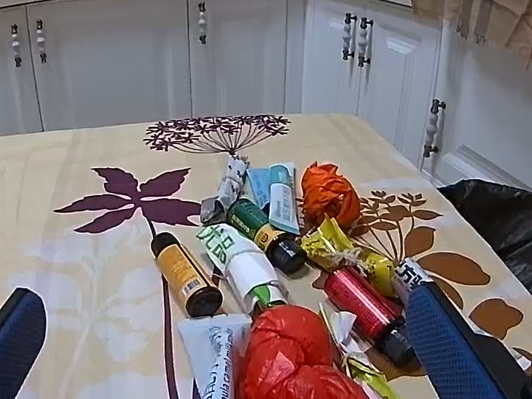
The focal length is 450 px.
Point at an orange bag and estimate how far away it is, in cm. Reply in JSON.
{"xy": [329, 196], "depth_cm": 32.7}
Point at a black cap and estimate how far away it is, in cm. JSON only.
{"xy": [393, 345], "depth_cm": 21.9}
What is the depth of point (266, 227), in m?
0.308
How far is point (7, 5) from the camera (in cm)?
100.1
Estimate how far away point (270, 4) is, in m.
1.224
